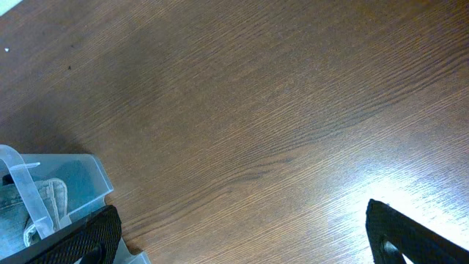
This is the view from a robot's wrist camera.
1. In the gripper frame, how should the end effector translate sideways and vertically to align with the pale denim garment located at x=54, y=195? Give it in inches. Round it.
8 in to the left, 4 in down
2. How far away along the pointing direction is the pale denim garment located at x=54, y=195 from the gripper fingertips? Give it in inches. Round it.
6 in
